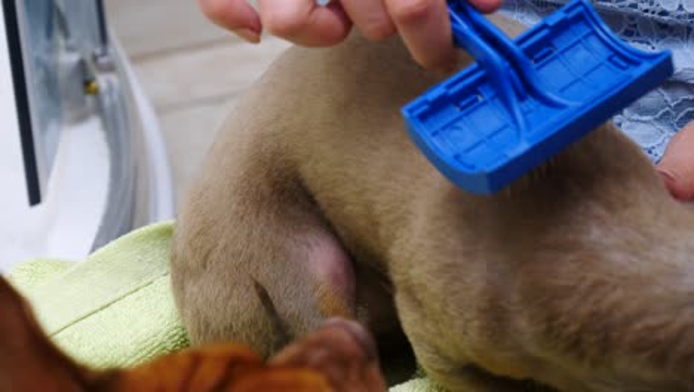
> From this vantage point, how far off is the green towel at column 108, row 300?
797 mm.
